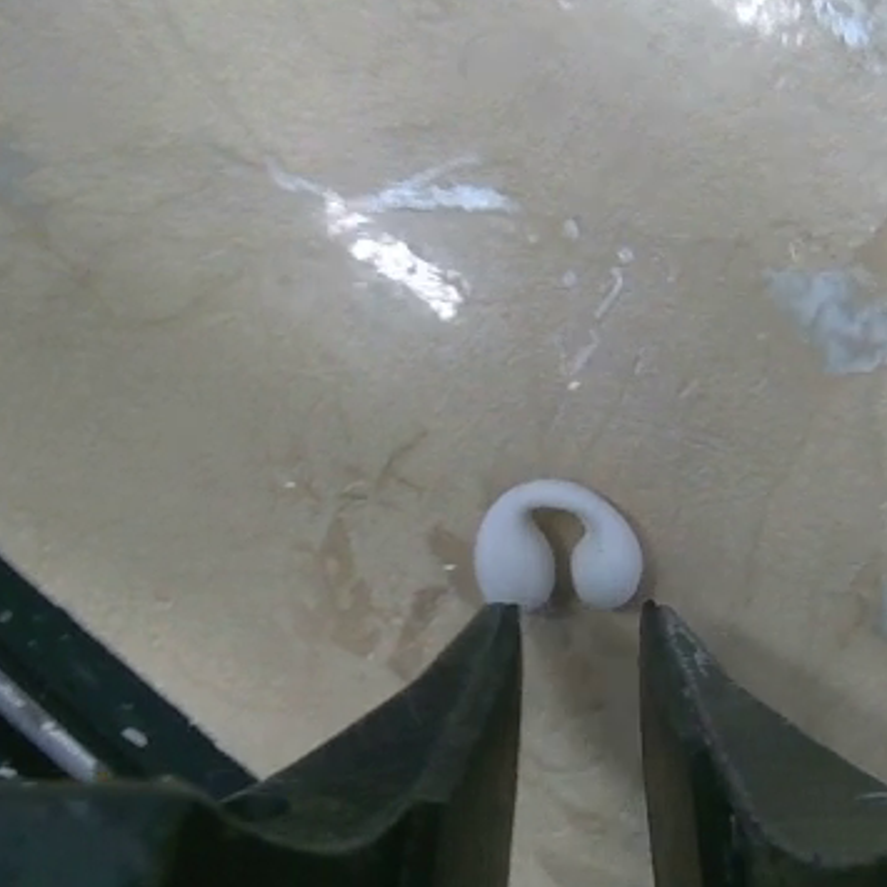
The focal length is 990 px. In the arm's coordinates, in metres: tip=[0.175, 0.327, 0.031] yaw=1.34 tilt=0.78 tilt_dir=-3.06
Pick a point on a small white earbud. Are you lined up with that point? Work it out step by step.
Small white earbud: pixel (513, 565)
Where the gripper would land, going straight down: (611, 598)
Error right in the image ≈ -0.017 m
Error up in the image ≈ 0.005 m
Image right, in the arm's axes = (cos(yaw), sin(yaw)) = (cos(1.34), sin(1.34)) = (0.229, 0.973)
Image up, in the arm's axes = (-sin(yaw), cos(yaw)) = (-0.973, 0.229)
Move = error right * image right + error up * image up = -0.017 * (0.229, 0.973) + 0.005 * (-0.973, 0.229) = (-0.009, -0.015) m
Goal = tip + move = (0.175, 0.327) + (-0.009, -0.015) = (0.166, 0.312) m
Length of the move = sqrt((-0.009)^2 + (-0.015)^2) = 0.017 m
Lined up (within 0.02 m)? 0.017 < 0.02, so yes
